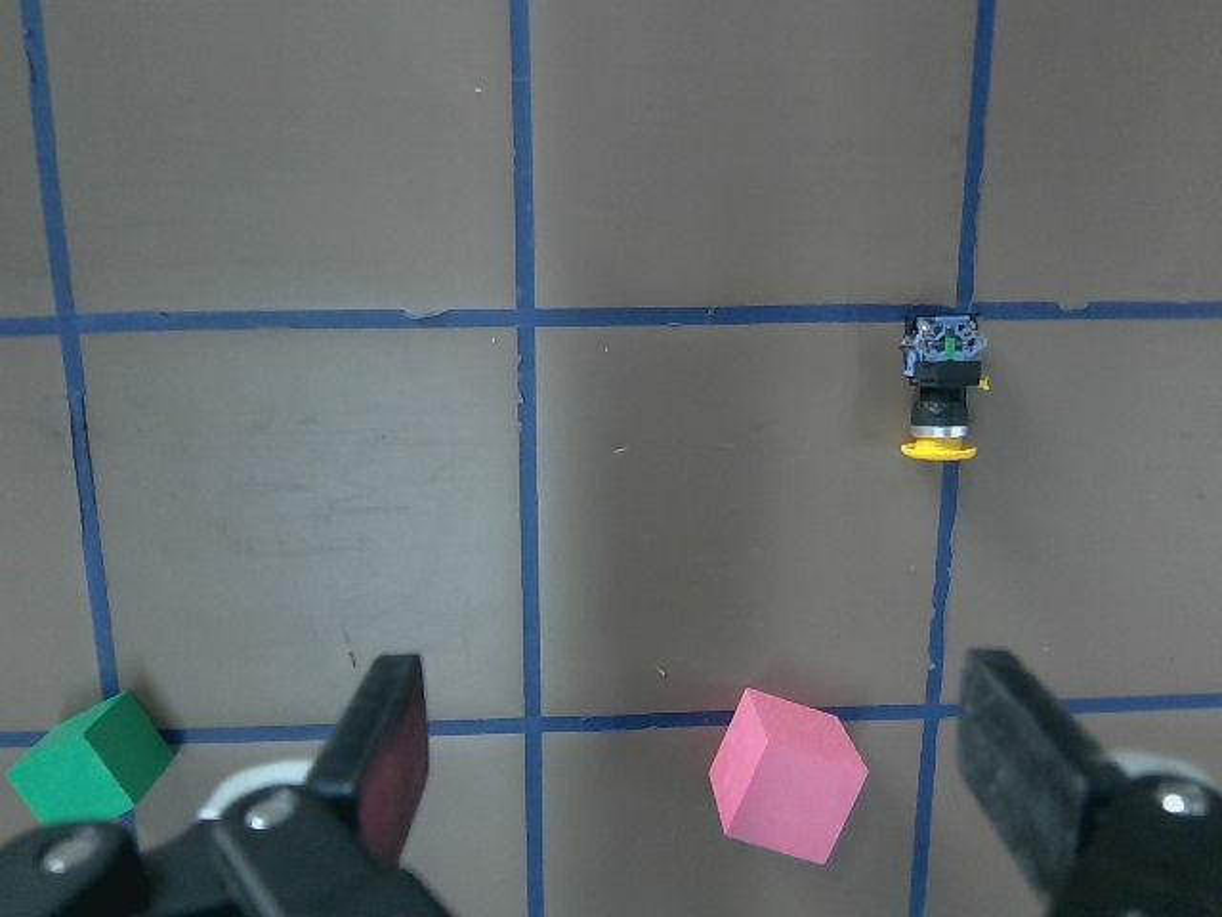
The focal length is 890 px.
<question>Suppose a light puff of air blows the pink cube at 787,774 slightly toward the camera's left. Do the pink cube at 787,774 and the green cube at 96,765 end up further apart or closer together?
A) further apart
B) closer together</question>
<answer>B) closer together</answer>
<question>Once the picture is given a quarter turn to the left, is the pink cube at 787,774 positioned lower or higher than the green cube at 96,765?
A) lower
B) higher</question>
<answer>B) higher</answer>
